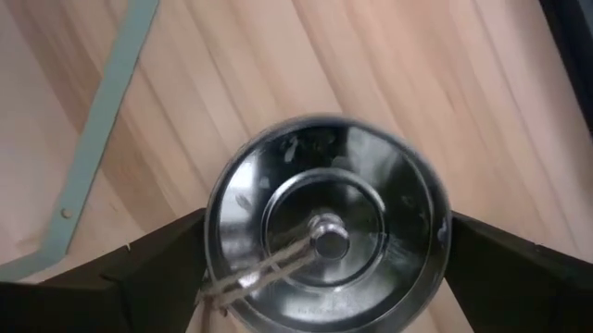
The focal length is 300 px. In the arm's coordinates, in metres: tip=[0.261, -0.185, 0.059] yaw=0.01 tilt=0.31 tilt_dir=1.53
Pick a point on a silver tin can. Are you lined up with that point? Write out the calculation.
Silver tin can: pixel (324, 235)
Where the gripper would land: (323, 220)
Error right in the image: about -0.001 m
Error up in the image: about -0.001 m
Image right, in the arm's axes = (cos(yaw), sin(yaw)) = (cos(0.01), sin(0.01)) = (1.000, 0.010)
Image up, in the arm's axes = (-sin(yaw), cos(yaw)) = (-0.010, 1.000)
Move = error right * image right + error up * image up = -0.001 * (1.000, 0.010) + (-0.001) * (-0.010, 1.000) = (-0.001, -0.001) m
New position = tip + move = (0.261, -0.185) + (-0.001, -0.001) = (0.260, -0.186) m
Distance to move = sqrt((-0.001)^2 + (-0.001)^2) = 0.001 m
Lined up (within 0.02 m)? 0.001 < 0.02, so yes
